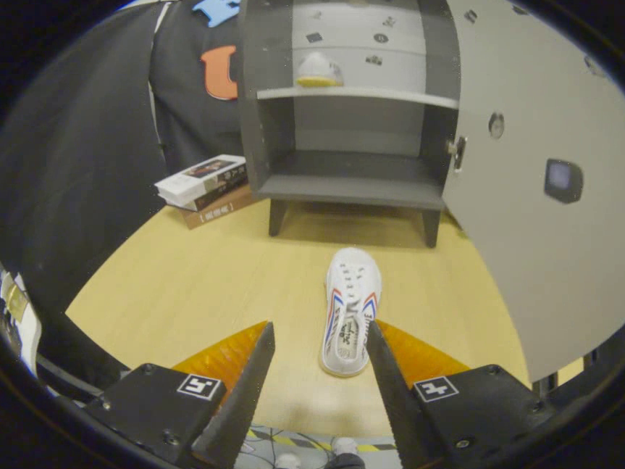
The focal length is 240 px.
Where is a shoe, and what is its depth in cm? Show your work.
Pixel: (350, 310)
Endpoints: (327, 311), (377, 314)
Size in the image = sqrt((377 - 327)**2 + (314 - 311)**2) = 50 px
Physical size ~ 6.6 cm
Depth = focal length * physical size / size in the image = 240 * 6.6 / 50 = 31.7 cm
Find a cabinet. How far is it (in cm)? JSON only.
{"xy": [349, 114], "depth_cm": 54.7}
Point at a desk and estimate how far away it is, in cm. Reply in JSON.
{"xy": [190, 288], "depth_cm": 36.6}
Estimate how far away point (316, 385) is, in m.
0.24
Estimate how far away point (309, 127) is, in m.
0.58
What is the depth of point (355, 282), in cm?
32.8
